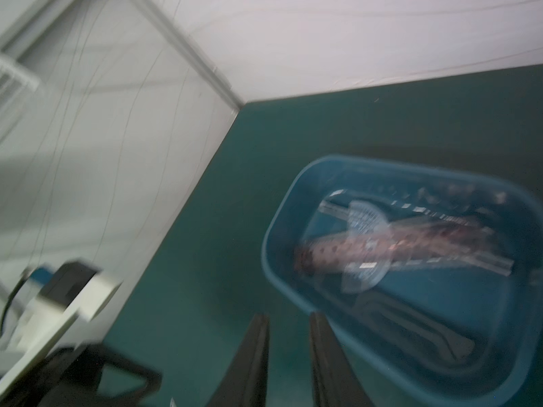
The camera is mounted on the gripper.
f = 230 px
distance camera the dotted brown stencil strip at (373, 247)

The dotted brown stencil strip at (373, 247) sits about 27.1 centimeters away.

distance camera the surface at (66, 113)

The surface at (66, 113) sits about 46.6 centimeters away.

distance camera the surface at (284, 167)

The surface at (284, 167) sits about 45.5 centimeters away.

